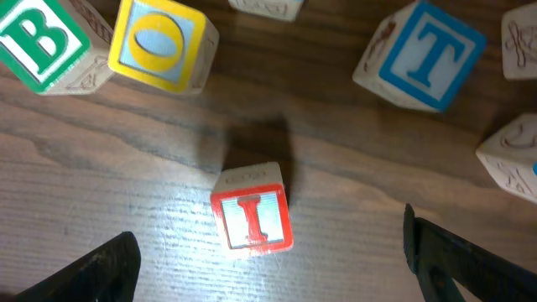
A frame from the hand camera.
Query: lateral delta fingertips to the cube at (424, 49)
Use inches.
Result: 2.3 in right
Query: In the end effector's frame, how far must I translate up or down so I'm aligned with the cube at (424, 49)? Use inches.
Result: 2.5 in up
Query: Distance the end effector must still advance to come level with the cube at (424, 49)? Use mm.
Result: 33 mm
